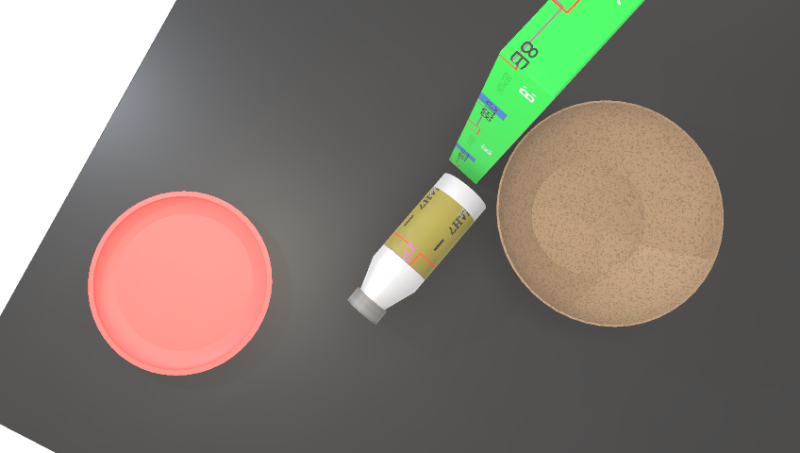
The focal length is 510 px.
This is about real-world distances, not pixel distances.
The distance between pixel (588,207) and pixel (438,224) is 13.8 cm.
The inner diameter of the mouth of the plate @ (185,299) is 14.1 cm.
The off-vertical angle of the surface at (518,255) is 42 degrees.
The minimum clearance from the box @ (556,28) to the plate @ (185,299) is 17.0 cm.
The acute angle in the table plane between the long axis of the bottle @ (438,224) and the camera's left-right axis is 49 degrees.
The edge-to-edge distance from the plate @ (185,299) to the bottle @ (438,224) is 6.4 cm.
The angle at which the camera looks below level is 85 degrees.
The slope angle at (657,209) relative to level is 35 degrees.
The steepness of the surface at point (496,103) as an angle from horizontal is 90 degrees.
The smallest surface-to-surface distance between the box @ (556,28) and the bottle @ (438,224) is 1.5 cm.
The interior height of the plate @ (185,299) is 0.8 cm.
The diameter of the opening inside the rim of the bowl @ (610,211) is 17.1 cm.
